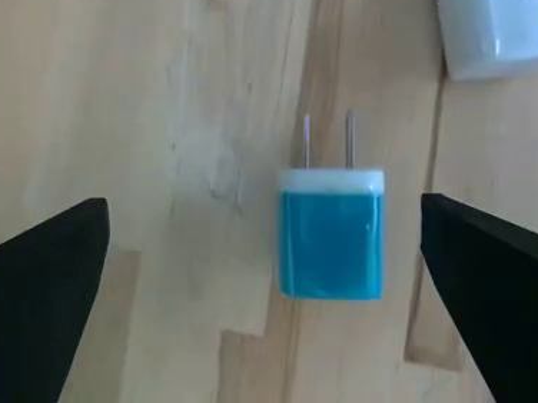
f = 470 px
How much more forward travel do the fingers need to be level with the blue plug? Tell me briefly. 0.6 inches.
Is the blue plug within 2 inches of the gripper's line of approach? yes
